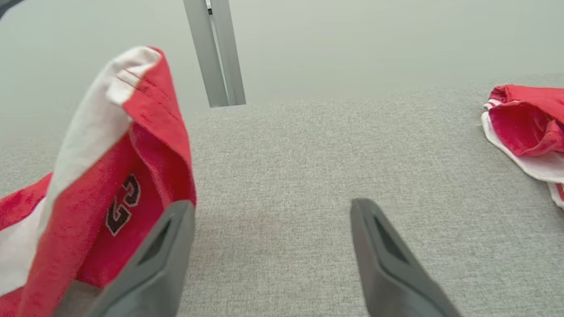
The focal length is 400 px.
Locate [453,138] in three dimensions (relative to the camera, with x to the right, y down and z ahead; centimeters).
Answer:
(14.0, -1.5, 33.4)

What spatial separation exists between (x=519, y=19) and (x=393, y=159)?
53.5 cm

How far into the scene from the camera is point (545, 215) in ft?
0.813

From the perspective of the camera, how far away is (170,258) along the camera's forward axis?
0.288 ft

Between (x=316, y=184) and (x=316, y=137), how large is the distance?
0.245 ft

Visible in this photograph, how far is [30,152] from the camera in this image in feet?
1.348

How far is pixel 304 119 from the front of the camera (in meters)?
0.400

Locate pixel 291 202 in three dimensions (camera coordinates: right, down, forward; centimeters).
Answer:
(0.7, 3.2, 27.9)

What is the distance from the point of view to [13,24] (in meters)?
0.722

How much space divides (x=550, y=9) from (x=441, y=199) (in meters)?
0.593

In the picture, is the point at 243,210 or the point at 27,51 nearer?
the point at 243,210

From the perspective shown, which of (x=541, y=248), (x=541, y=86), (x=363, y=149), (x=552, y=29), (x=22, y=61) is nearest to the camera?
(x=541, y=248)

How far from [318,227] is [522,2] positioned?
2.061ft

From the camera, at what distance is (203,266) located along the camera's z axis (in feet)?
0.781

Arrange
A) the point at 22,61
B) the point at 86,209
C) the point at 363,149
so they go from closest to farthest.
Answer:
1. the point at 86,209
2. the point at 363,149
3. the point at 22,61

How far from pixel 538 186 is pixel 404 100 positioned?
16.4cm

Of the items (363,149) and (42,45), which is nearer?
(363,149)

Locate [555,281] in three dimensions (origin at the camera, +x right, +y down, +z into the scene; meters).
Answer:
(0.142, 0.064, 0.208)

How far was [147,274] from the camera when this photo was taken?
0.269 feet

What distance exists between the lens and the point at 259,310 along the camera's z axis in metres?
0.209

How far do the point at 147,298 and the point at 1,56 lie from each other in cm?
89.2

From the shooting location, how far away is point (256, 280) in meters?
0.225

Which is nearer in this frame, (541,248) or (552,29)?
(541,248)
